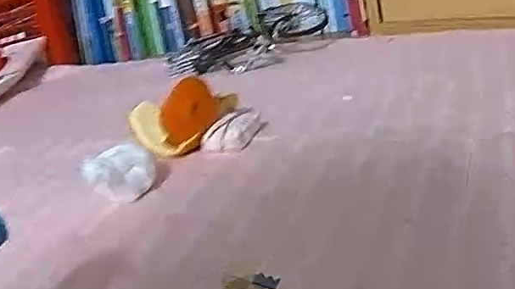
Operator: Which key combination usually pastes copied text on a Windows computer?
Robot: Ctrl+V
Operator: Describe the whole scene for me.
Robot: A pale pink surface holds a small group of items, including an orange rounded object, a yellow piece and crumpled white material. Behind them are dark tangled cables or wires in front of a row of colorful books. The picture is somewhat blurry.
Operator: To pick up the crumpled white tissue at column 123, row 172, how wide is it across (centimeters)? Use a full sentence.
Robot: A gripper closing on the crumpled white tissue at column 123, row 172 needs an opening of about 4.1 cm.
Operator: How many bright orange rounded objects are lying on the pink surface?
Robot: Just one
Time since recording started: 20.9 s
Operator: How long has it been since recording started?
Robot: 20.9 s
